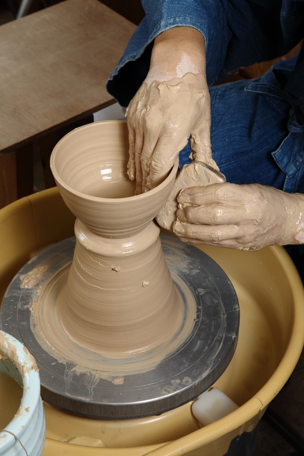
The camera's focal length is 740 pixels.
**Question:** From where this photo was taken, how far away is the clay vessel in cm?
**Answer:** 82.3 cm

**Question:** How long is the clay vessel from one end to the other in cm?
**Answer:** 27.5 cm

